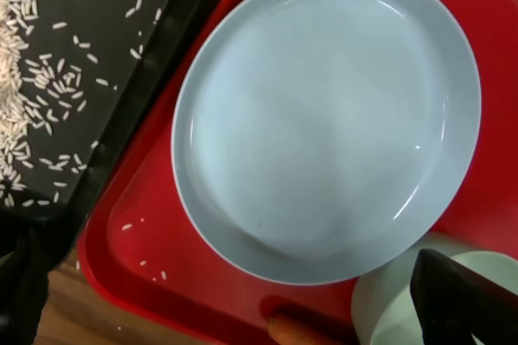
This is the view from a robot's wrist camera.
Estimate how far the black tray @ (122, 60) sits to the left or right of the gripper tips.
5 cm left.
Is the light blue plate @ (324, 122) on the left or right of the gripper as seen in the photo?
Right.
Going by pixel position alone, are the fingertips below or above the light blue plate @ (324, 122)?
Below.
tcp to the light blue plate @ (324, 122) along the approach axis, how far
14 cm.
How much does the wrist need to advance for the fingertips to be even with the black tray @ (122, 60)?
13 cm.
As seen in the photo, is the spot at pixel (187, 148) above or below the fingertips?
Above.
